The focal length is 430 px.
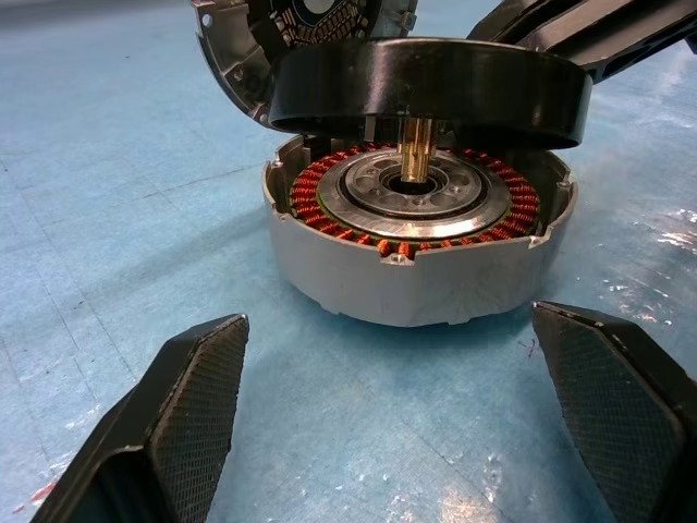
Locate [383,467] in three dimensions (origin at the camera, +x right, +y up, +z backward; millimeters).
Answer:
(8, -48, -100)

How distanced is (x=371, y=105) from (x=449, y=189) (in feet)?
0.155

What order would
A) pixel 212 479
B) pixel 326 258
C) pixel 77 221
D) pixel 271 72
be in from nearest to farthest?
pixel 212 479
pixel 326 258
pixel 271 72
pixel 77 221

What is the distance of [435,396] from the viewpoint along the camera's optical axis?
4.42 inches

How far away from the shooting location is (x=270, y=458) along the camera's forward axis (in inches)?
4.00

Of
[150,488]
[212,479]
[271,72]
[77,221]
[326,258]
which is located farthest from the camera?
[77,221]

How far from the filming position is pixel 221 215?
0.563 feet

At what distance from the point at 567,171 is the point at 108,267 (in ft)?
0.504

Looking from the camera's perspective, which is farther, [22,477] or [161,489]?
[22,477]

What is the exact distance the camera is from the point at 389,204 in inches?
4.73

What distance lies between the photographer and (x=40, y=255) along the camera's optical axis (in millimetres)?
156

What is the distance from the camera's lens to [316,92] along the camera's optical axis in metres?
0.090

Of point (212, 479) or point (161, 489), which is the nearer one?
point (161, 489)

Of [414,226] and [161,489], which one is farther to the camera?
[414,226]

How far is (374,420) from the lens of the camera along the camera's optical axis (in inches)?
4.26

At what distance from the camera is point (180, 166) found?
0.199 metres

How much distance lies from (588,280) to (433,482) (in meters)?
0.087

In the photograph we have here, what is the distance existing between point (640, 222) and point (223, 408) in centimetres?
16.3

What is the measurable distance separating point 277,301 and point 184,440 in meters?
0.071

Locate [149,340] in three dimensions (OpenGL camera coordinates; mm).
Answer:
(-60, -23, -128)

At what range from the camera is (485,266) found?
0.329 ft

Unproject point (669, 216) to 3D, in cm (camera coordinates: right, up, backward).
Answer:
(12.4, 1.8, -16.6)

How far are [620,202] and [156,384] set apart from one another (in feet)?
0.593
